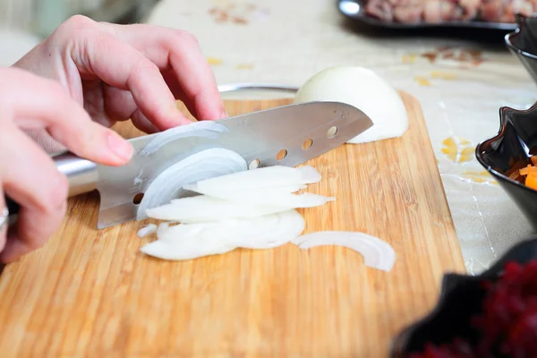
Q: Give me the depth of the kitchen knife @ (234, 134). In inches, please.
A: 19.8 inches
